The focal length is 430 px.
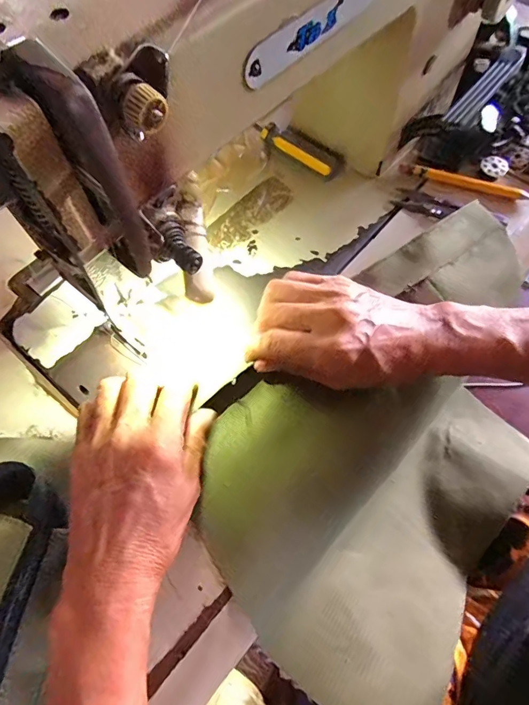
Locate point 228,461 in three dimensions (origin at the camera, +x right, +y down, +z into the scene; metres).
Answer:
(-0.025, 0.076, 0.300)

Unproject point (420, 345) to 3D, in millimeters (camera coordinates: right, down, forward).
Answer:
(104, -5, 286)

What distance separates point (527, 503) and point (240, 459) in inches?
12.77

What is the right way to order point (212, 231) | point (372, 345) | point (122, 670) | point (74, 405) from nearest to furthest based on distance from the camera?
1. point (122, 670)
2. point (372, 345)
3. point (74, 405)
4. point (212, 231)

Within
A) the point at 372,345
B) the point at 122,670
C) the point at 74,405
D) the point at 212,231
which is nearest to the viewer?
the point at 122,670

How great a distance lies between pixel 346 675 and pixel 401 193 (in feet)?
1.37

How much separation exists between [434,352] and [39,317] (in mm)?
311

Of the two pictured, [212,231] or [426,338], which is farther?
[212,231]

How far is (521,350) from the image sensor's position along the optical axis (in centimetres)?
29.0

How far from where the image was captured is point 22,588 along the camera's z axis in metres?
0.25

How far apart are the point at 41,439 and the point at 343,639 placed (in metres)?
0.29

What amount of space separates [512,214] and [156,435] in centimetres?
37.5

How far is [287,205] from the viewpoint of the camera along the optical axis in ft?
1.33

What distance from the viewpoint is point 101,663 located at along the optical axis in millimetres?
209

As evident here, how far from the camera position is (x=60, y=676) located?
214mm

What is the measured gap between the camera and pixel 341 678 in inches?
13.25

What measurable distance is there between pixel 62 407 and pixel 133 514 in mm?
131

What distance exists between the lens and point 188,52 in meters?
0.18

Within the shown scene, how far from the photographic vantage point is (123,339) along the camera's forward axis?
347 mm

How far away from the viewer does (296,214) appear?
1.324 ft

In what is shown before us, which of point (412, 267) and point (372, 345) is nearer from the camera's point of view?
point (372, 345)

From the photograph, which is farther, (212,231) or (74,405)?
(212,231)

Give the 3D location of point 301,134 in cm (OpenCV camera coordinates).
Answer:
(3.6, -21.0, 41.3)
